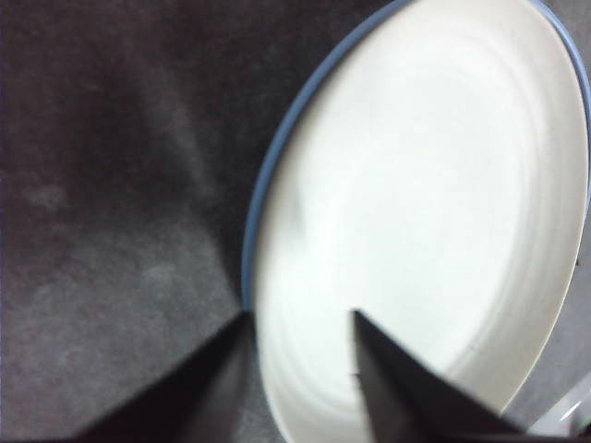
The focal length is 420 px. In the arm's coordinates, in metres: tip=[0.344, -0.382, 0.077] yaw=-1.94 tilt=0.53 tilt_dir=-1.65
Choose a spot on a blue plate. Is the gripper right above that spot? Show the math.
Blue plate: at (268, 174)
Where the gripper would land: (266, 291)
Gap right in the picture ≈ 0.004 m
Gap up in the picture ≈ 0.040 m
Picture right, in the arm's axes = (cos(yaw), sin(yaw)) = (cos(-1.94), sin(-1.94)) = (-0.361, -0.933)
Picture up, in the arm's axes = (-sin(yaw), cos(yaw)) = (0.933, -0.361)
Move = gap right × picture right + gap up × picture up = 0.004 × (-0.361, -0.933) + 0.040 × (0.933, -0.361) = (0.036, -0.018) m
Target = tip + move = (0.344, -0.382) + (0.036, -0.018) = (0.380, -0.400) m
Distance to move = √(0.036² + (-0.018)²) = 0.040 m
Lined up (within 0.02 m)? 0.040 ≥ 0.02, so no
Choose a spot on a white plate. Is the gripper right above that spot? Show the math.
White plate: at (424, 212)
Where the gripper would land: (266, 291)
Gap right in the picture ≈ 0.078 m
Gap up in the picture ≈ 0.020 m
Picture right, in the arm's axes = (cos(yaw), sin(yaw)) = (cos(-1.94), sin(-1.94)) = (-0.361, -0.933)
Picture up, in the arm's axes = (-sin(yaw), cos(yaw)) = (0.933, -0.361)
Move = gap right × picture right + gap up × picture up = 0.078 × (-0.361, -0.933) + 0.020 × (0.933, -0.361) = (-0.009, -0.080) m
Target = tip + move = (0.344, -0.382) + (-0.009, -0.080) = (0.335, -0.462) m
Distance to move = √((-0.009)² + (-0.080)²) = 0.081 m
Lined up (within 0.02 m)? 0.081 ≥ 0.02, so no
